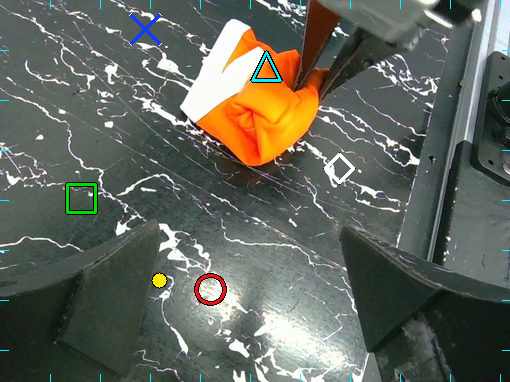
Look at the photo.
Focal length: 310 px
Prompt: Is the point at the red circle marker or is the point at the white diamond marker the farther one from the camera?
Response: The point at the white diamond marker.

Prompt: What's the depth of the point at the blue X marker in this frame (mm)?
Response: 292 mm or so.

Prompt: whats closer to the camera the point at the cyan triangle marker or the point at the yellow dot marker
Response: It looks like the point at the yellow dot marker is nearer.

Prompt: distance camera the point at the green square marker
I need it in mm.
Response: It's roughly 218 mm from the lens.

